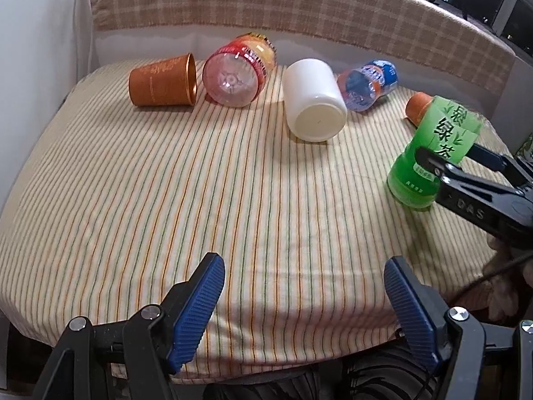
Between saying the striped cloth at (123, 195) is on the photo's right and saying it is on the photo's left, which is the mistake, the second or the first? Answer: the first
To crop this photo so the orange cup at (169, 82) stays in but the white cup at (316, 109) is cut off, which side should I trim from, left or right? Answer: right
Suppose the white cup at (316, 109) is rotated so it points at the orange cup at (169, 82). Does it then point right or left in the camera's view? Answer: left
